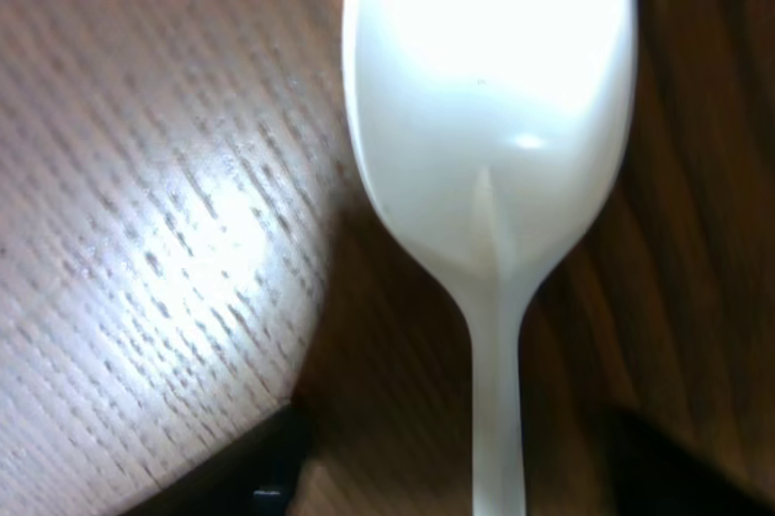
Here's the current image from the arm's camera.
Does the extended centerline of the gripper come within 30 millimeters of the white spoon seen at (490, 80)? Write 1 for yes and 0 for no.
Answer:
0
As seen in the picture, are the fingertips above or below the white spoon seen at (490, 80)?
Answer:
below
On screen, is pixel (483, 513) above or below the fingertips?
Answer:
below
